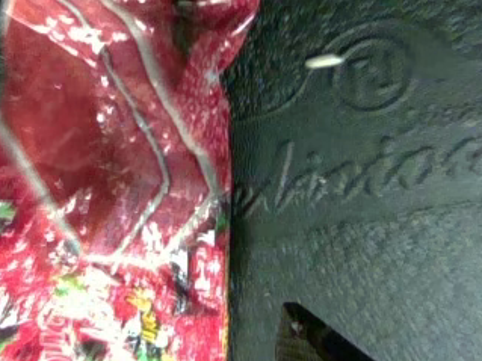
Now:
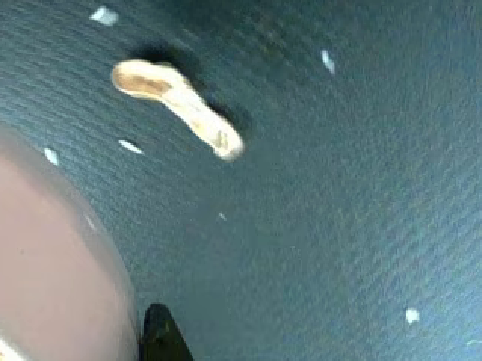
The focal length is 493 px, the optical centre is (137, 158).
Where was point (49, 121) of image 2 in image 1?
out of view
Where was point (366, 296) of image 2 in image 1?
out of view
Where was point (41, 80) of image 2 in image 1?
out of view
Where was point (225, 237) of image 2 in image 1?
out of view
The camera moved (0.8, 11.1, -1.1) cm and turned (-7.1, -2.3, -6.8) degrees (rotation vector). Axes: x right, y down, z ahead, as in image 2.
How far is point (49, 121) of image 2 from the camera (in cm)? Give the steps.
In image 1: out of view, so can't triangulate
Estimated depth ≈ 19.1 cm
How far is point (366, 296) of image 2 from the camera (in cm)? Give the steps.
In image 1: out of view, so can't triangulate
Estimated depth ≈ 19.1 cm
